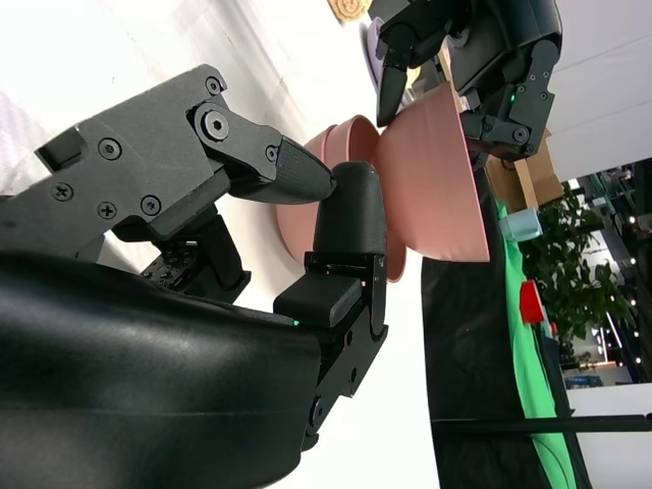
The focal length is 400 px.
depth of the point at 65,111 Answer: 173 millimeters.
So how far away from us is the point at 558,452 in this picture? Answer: 735 millimeters.
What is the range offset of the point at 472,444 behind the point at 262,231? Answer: 475 millimeters.
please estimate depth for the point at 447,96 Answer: 240 millimeters.
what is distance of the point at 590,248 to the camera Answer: 3457 millimeters.
